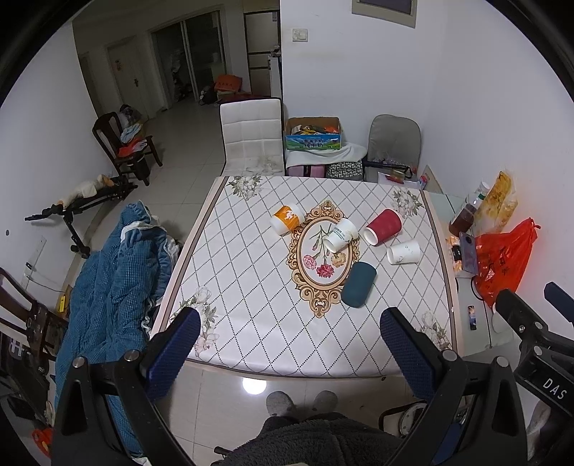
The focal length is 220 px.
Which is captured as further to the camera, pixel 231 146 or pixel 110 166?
pixel 110 166

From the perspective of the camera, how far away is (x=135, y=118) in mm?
2475

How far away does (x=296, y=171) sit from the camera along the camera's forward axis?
1321 millimetres

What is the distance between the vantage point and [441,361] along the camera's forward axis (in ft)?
0.209

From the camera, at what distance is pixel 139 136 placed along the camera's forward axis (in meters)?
1.715

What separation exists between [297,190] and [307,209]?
0.102 metres

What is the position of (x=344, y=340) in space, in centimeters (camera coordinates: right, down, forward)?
(13.6, 23.7, 48.8)

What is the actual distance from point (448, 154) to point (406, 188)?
0.493 meters

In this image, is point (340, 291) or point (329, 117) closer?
point (340, 291)

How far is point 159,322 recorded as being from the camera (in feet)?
1.678

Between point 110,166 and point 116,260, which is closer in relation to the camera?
point 116,260

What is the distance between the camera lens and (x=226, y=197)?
78.2 cm

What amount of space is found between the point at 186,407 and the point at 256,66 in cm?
438.7

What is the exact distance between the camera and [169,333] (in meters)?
0.083

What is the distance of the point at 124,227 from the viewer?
0.916m

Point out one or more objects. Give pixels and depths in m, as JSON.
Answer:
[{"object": "table", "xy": [250, 286], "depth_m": 0.579}]

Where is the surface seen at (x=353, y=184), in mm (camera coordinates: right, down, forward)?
(251, -228, 810)

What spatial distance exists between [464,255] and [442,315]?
207 mm
